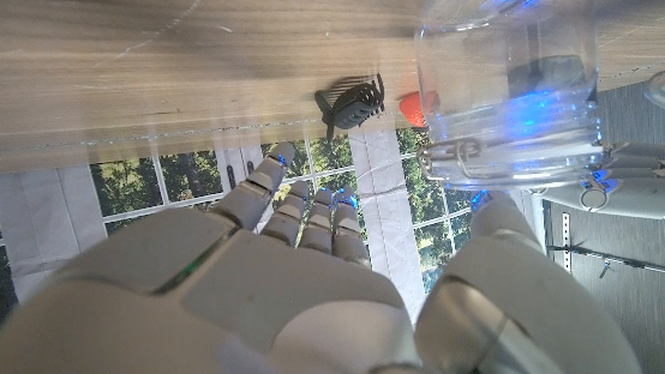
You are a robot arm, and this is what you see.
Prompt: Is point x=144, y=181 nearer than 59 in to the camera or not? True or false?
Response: True

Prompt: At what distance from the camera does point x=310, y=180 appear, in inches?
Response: 27.6 in

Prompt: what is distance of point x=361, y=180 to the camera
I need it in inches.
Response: 29.1 in

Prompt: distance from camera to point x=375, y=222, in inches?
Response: 29.2 in

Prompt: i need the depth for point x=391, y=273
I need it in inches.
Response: 29.3 in

